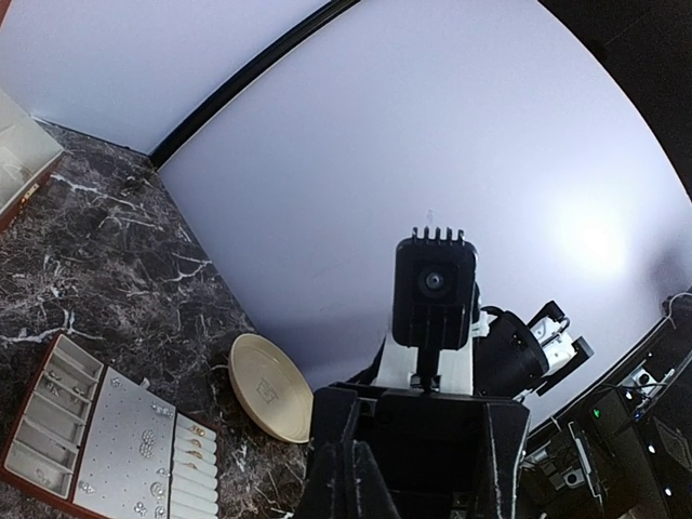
[request] Give an estimate of the distance between point (25, 123) and point (626, 229). Answer in inches. No need to be exact. Just the number.
[reply] 41
[request] Depth estimate for point (187, 471), please. Answer in inches. No need to be exact. Just the number.
[reply] 12
[request] From this vantage point, how far off is point (189, 158)? Answer in inches. No need to be exact. Just the number.
[reply] 32
[request] What distance separates point (407, 221) from point (158, 384)? Answer in inches. No need to be exact. Just the number.
[reply] 20
